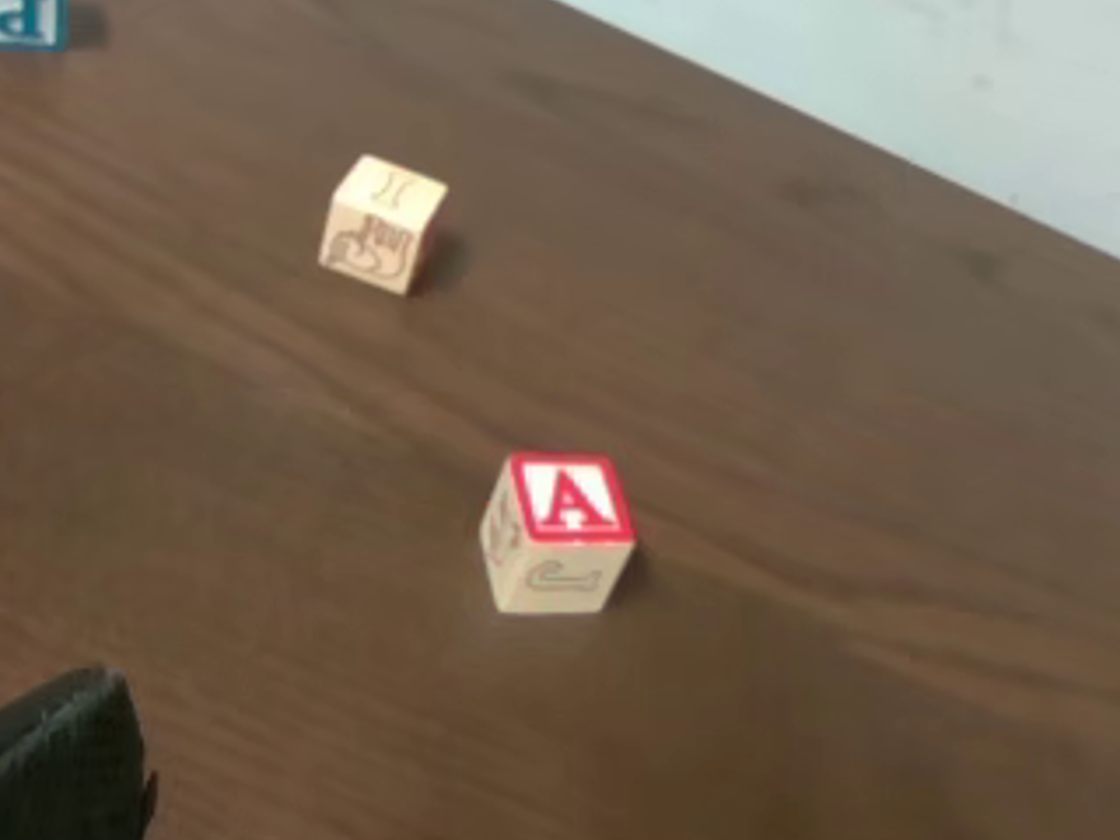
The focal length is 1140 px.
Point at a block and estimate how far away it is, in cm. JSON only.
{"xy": [558, 516], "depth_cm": 28.9}
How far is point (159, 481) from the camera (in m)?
0.289
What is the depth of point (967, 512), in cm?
39.8
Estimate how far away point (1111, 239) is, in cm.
62.9
